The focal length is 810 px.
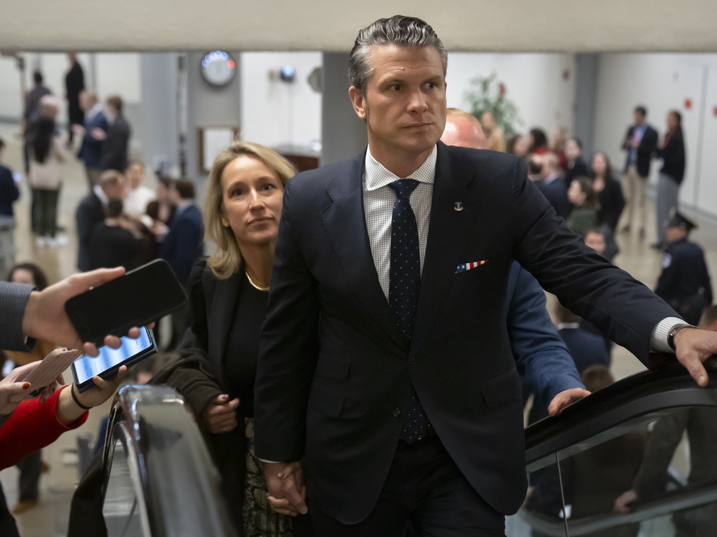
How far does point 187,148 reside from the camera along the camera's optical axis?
10048mm

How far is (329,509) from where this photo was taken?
2.11m

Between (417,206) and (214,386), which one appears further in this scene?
(214,386)

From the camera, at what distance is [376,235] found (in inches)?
78.9

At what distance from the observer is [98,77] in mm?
20834

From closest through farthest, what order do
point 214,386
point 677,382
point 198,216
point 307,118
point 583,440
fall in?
point 677,382 → point 583,440 → point 214,386 → point 198,216 → point 307,118

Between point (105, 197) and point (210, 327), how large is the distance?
20.1 feet

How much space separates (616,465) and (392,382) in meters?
2.35

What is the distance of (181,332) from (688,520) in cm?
583

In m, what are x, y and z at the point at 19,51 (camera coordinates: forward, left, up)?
(3.22, 1.35, 0.87)

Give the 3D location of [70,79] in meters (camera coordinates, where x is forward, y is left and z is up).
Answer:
(16.36, 5.83, 3.83)

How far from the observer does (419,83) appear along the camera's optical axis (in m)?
1.91

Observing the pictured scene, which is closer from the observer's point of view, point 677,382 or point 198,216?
point 677,382

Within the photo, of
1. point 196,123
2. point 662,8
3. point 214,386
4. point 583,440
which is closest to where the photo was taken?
point 583,440

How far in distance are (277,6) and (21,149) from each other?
2012 cm

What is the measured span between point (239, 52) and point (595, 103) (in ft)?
62.4

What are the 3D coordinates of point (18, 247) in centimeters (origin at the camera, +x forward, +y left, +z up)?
(1250, 526, 32)

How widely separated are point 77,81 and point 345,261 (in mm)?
16029

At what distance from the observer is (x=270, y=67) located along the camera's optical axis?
727 inches

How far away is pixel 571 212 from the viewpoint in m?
10.5

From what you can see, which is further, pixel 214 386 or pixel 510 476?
pixel 214 386

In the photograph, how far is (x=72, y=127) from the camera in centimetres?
1709

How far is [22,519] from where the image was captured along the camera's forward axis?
5576mm
